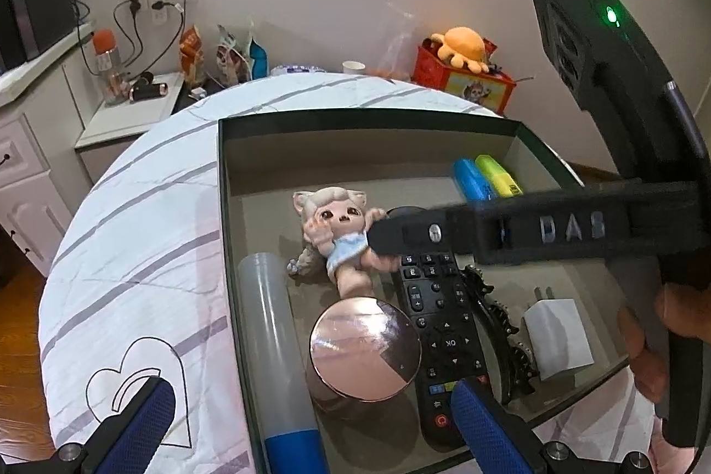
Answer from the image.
**Question:** Does the round rose-gold compact surpass 0.06 meters in width? Yes or no?
**Answer:** No

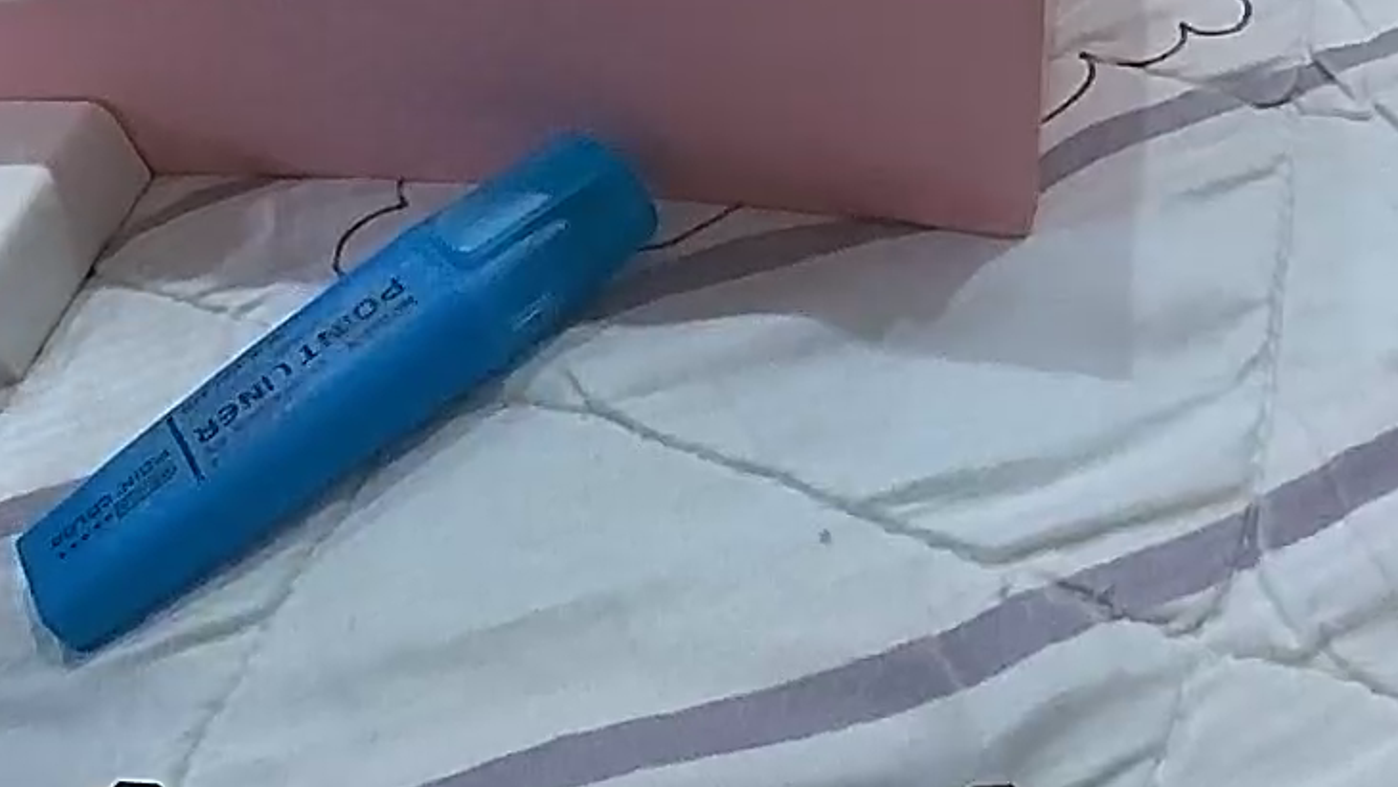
**Question:** Does the blue highlighter surpass 0.01 meters in width? Yes or no?
**Answer:** Yes

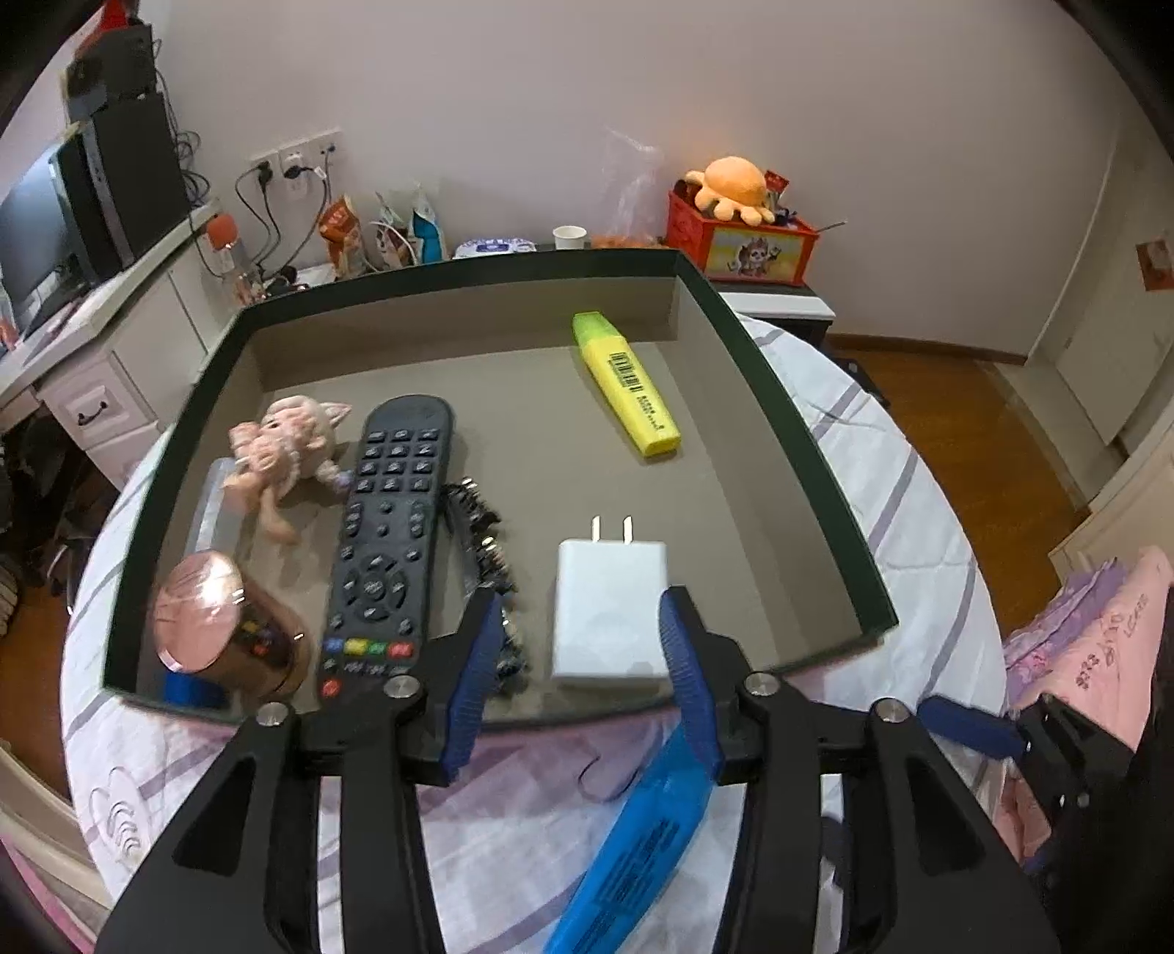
**Question:** Does the yellow highlighter seen at x=628, y=382 surpass 0.05 meters in width? Yes or no?
**Answer:** No

